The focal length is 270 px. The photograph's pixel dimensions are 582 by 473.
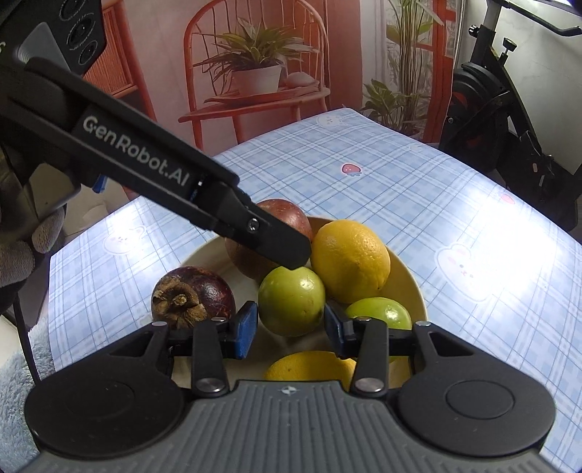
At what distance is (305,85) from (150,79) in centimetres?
44.6

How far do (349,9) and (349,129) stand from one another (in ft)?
1.61

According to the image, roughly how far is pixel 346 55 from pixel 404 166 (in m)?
0.55

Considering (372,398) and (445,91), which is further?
(445,91)

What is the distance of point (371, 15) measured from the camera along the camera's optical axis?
573mm

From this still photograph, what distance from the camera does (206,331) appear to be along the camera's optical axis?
85mm

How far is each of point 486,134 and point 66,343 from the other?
1.23 m

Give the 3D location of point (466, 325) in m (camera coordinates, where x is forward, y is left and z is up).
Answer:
(0.179, -0.147, -0.068)

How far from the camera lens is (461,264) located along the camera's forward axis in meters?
0.22

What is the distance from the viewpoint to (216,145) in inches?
31.10

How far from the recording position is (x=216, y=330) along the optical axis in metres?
0.09

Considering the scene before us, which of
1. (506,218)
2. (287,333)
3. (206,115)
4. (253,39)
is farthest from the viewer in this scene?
(206,115)

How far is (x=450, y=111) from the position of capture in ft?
2.90

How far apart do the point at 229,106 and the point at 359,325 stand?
2.522ft

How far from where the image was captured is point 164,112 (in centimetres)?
67.2

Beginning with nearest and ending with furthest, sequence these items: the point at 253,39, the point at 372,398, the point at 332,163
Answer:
1. the point at 372,398
2. the point at 332,163
3. the point at 253,39

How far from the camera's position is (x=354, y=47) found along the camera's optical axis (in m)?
0.65

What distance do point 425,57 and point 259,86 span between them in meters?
0.58

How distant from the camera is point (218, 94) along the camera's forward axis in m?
0.68

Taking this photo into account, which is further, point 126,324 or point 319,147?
point 319,147

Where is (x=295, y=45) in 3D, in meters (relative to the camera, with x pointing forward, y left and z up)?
(0.623, -0.029, 0.543)

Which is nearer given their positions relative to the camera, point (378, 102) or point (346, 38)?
point (346, 38)

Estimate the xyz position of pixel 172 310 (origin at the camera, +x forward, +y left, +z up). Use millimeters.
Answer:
(144, 64, -40)
